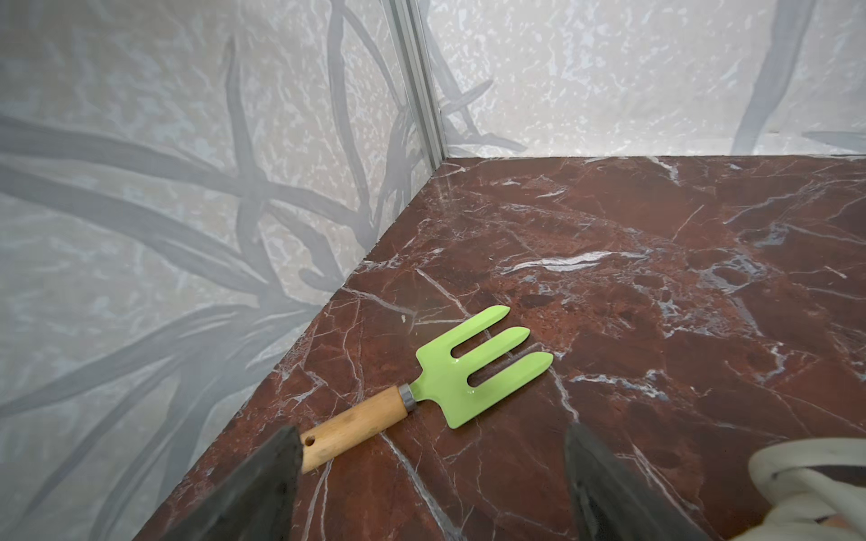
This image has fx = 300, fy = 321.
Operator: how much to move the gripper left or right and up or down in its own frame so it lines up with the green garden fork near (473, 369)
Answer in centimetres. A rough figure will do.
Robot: right: 3 cm, down: 8 cm
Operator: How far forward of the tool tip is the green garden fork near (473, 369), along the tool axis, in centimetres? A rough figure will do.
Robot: approximately 11 cm
